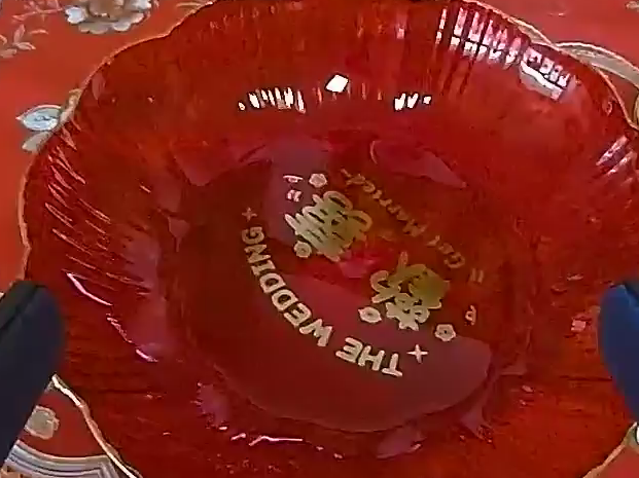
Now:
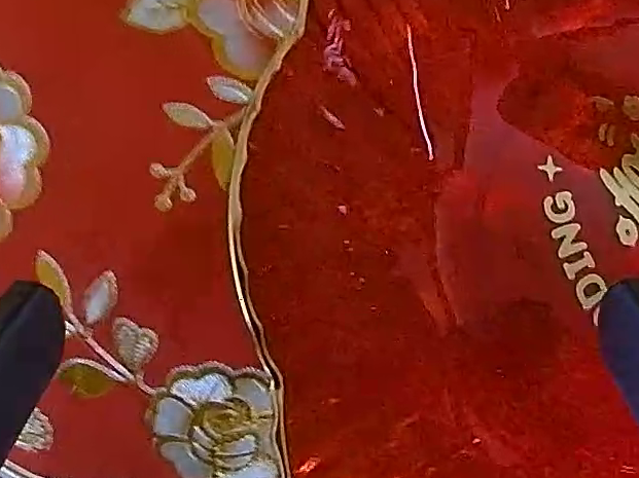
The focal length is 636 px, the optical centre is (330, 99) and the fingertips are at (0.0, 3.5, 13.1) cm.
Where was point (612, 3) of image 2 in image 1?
[301, 120]
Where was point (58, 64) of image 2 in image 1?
out of view
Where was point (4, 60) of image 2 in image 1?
out of view
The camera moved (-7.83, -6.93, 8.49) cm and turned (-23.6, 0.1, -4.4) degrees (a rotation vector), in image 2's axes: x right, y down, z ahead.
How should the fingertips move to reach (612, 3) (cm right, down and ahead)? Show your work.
Same point in image 1: (301, 120)
Lens distortion: too large to triangulate
Depth ≈ 14.9 cm
Right of the camera ≈ 7.2 cm
Down from the camera ≈ -2.4 cm
From the fingertips = (right, down, depth) - fingertips = (7.2, -2.4, 14.9) - (0.0, 3.5, 13.1) = (7.2, -5.9, 1.8) cm
Between the fingers? no
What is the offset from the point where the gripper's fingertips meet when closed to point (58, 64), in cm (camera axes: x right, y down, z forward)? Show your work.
Same point in image 1: out of view, so can't triangulate
Depth ≈ 13.8 cm
Right of the camera ≈ -6.3 cm
Down from the camera ≈ -0.8 cm
From the fingertips = (right, down, depth) - fingertips = (-6.3, -0.8, 13.8) - (0.0, 3.5, 13.1) = (-6.3, -4.3, 0.7) cm
Between the fingers? no
